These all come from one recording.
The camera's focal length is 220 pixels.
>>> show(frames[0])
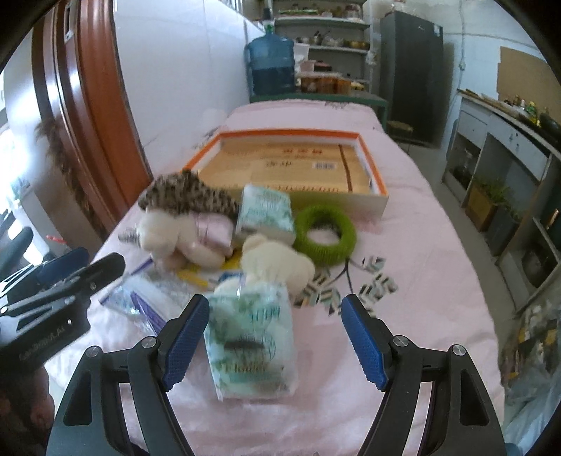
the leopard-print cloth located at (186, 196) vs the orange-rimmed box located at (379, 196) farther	The orange-rimmed box
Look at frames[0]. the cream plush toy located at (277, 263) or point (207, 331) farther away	The cream plush toy located at (277, 263)
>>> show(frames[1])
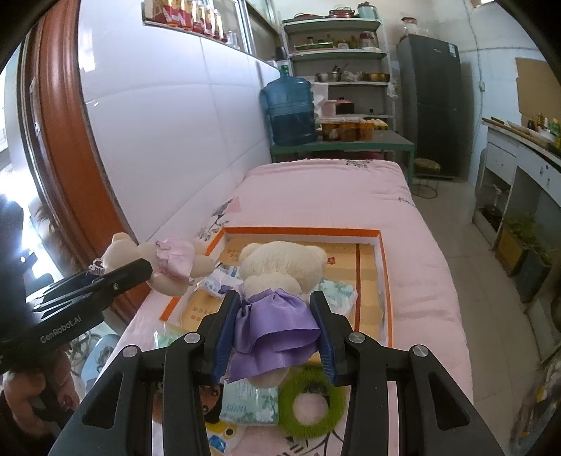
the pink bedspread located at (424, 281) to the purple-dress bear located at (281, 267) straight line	26.6 cm
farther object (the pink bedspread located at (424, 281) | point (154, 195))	Point (154, 195)
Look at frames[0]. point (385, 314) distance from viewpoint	16.4 cm
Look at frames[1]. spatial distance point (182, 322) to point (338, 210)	38.3 cm
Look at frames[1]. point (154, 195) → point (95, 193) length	14.5 cm
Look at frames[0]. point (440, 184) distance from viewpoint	126.8 cm
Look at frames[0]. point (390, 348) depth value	6.8 cm
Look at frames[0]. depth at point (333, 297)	18.2 cm
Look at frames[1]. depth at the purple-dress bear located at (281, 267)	13.5 cm
